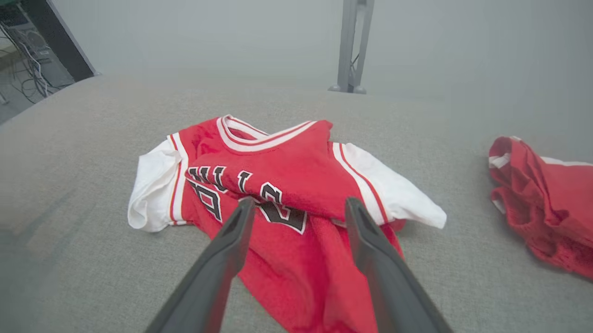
Is the spot at [90, 234] nearer the camera than the spot at [504, 124], or is it the reverse? Answer: the spot at [90, 234]
Which is nearer in depth, the spot at [332, 13] or the spot at [453, 302]? Answer: the spot at [453, 302]
how far away is the spot at [367, 268] from the camera in this shot Answer: about 78 mm
How far into the scene is the spot at [381, 287], counting from the camera? Answer: about 65 mm
From where this photo was taken, how far away is the spot at [212, 149]? Answer: about 299 mm
